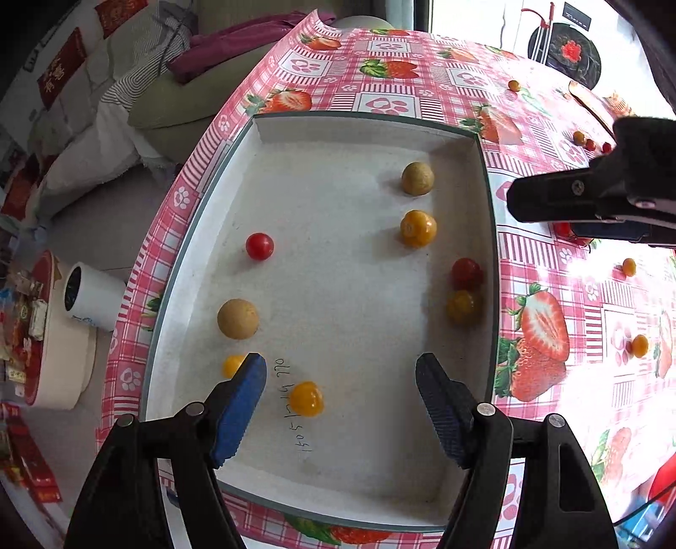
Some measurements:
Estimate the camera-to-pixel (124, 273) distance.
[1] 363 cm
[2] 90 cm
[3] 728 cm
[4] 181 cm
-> [2]
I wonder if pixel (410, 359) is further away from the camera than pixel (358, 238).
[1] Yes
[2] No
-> [2]
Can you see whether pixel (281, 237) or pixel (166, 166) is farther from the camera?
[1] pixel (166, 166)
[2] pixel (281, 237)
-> [1]
